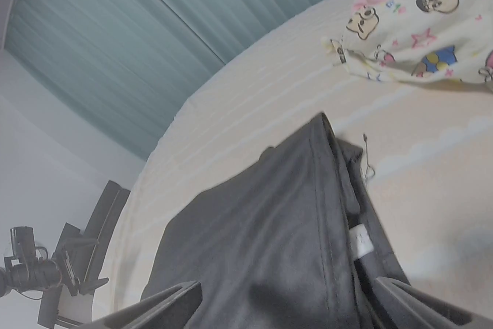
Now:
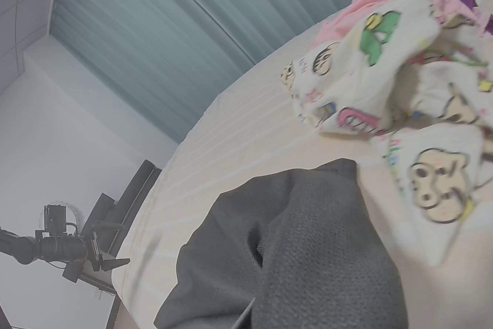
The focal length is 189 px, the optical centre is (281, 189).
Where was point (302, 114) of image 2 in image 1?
[373, 72]
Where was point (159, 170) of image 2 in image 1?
[126, 190]
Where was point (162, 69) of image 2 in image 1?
[122, 77]
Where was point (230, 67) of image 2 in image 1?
[197, 68]
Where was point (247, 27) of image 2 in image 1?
[216, 25]
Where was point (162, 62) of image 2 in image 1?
[122, 69]
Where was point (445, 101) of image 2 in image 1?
moved
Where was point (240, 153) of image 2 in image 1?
[275, 132]
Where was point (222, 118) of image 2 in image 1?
[210, 111]
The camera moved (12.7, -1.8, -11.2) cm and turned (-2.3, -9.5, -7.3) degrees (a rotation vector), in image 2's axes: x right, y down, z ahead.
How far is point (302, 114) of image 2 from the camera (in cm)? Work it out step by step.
Match in image 1: (373, 72)
Lens distortion: too large to triangulate
Depth by eye ≈ 28.0 cm
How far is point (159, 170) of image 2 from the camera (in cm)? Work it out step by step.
Match in image 1: (126, 190)
Lens distortion: too large to triangulate
Depth by eye ≈ 210.9 cm
